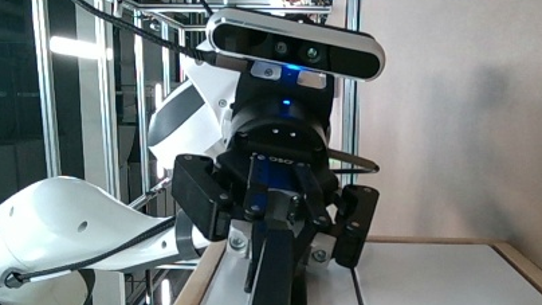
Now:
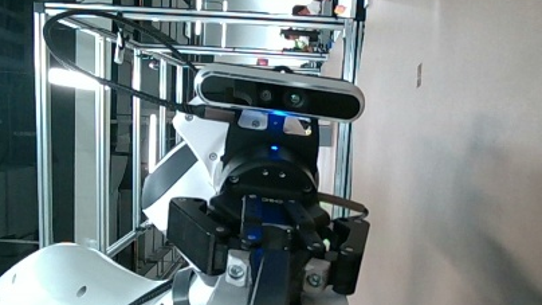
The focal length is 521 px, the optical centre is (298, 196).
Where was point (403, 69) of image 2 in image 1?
out of view
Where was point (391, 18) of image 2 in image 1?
out of view
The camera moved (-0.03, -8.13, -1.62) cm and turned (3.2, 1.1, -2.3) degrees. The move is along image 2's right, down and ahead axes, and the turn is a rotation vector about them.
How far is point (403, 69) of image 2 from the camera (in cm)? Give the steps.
Match in image 1: out of view, so can't triangulate
Estimated depth: about 76.5 cm
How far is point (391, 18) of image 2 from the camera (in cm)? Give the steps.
Match in image 1: out of view, so can't triangulate
Estimated depth: about 89.6 cm
